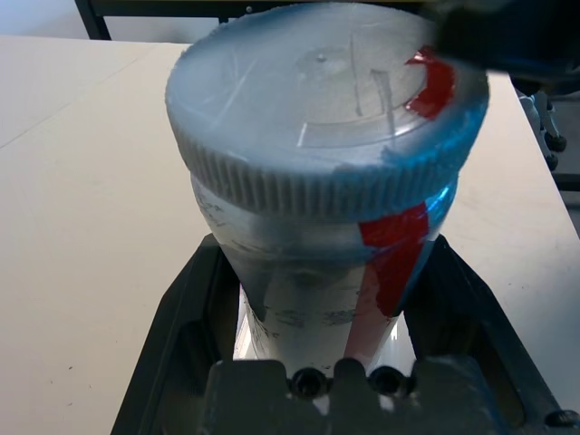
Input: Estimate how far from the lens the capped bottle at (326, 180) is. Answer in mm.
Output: Its depth is about 53 mm.
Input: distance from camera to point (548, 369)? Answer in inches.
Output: Point (548, 369) sits about 7.4 in away.
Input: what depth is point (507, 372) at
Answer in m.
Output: 0.066 m, roughly.
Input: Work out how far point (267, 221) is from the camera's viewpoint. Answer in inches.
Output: 2.5 in.
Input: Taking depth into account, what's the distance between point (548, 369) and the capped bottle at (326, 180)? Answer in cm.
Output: Somewhere around 20.7 cm.
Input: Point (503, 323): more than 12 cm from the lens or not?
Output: no
